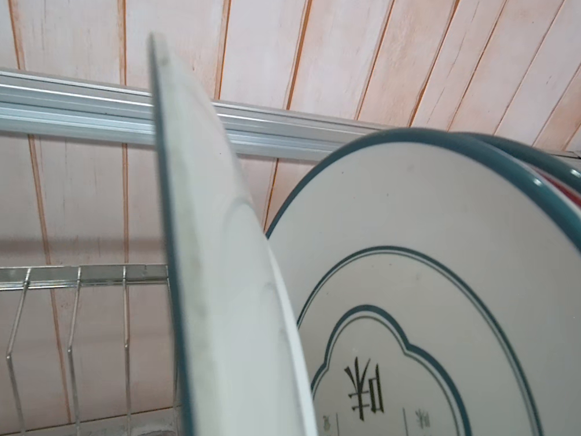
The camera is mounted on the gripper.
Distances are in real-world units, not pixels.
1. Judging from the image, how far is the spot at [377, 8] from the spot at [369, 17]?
Taking depth into account, the spot at [377, 8] and the spot at [369, 17] are 1 cm apart.
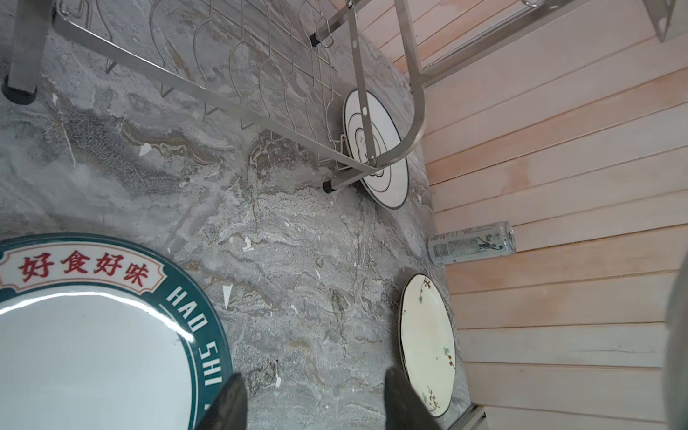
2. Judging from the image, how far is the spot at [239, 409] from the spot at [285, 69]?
Taking depth into account, the spot at [239, 409] and the spot at [285, 69] are 41 cm apart.
